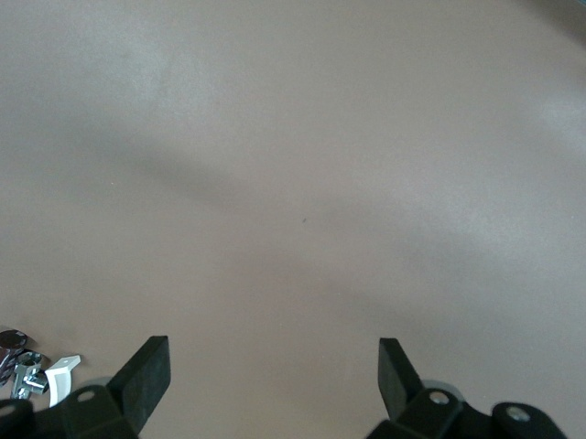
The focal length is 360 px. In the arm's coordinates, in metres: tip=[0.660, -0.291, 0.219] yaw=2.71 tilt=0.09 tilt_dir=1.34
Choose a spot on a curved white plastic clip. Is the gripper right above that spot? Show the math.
Curved white plastic clip: at (58, 374)
Where the gripper would land: (282, 244)
Offset right in the picture ≈ -0.253 m
Offset up in the picture ≈ -0.141 m
Picture right, in the arm's axes = (cos(yaw), sin(yaw)) = (cos(2.71), sin(2.71)) = (-0.908, 0.418)
Picture up, in the arm's axes = (-sin(yaw), cos(yaw)) = (-0.418, -0.908)
Move = offset right × picture right + offset up × picture up = -0.253 × (-0.908, 0.418) + (-0.141) × (-0.418, -0.908) = (0.289, 0.022) m
New position = tip + move = (0.660, -0.291) + (0.289, 0.022) = (0.949, -0.269) m
Length of the move = √(0.289² + 0.022²) = 0.290 m
Lined up (within 0.02 m)? 0.290 ≥ 0.02, so no
